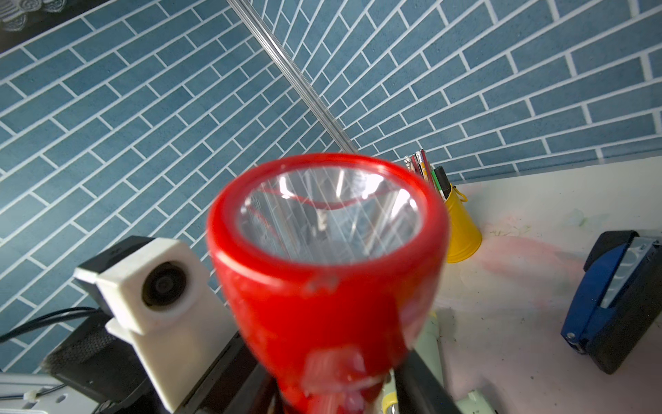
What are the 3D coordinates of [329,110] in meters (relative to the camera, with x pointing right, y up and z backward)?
(-0.015, 0.316, -0.762)

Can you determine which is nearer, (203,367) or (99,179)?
(203,367)

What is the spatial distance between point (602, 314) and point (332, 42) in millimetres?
653

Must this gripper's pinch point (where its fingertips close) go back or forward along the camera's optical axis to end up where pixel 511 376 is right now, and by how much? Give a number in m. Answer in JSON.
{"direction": "forward", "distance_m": 0.180}

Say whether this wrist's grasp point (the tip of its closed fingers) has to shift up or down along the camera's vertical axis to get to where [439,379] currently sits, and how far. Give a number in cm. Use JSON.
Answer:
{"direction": "down", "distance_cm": 15.2}

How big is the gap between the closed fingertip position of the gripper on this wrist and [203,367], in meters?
0.088

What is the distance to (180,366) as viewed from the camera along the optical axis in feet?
0.390

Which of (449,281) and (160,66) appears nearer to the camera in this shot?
(449,281)

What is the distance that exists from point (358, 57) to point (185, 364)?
0.619 metres

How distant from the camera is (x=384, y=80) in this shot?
0.555 meters

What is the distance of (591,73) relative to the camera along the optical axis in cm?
33.6

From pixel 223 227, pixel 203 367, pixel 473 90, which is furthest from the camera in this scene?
pixel 473 90

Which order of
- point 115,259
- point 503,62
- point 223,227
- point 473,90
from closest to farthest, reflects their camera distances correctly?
point 223,227 → point 115,259 → point 503,62 → point 473,90

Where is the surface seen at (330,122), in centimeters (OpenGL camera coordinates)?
(-1.1, 28.5, -77.9)

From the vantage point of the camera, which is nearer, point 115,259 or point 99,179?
point 115,259

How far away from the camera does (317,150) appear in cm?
79.3

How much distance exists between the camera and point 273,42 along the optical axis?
2.260 ft

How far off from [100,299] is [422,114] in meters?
0.608

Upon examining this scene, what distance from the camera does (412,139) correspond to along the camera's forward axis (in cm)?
62.7

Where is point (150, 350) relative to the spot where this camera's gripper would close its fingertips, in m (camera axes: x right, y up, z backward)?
(-0.084, -0.007, -0.010)

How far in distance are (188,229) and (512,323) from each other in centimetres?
69.9

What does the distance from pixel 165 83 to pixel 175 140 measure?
5.32 inches

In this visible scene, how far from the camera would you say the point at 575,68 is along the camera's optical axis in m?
0.343

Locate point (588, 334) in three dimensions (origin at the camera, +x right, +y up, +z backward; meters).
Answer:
(0.254, -0.111, -0.231)

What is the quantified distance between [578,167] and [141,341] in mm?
623

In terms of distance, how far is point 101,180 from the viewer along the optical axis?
53.4 cm

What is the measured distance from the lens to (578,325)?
0.243 meters
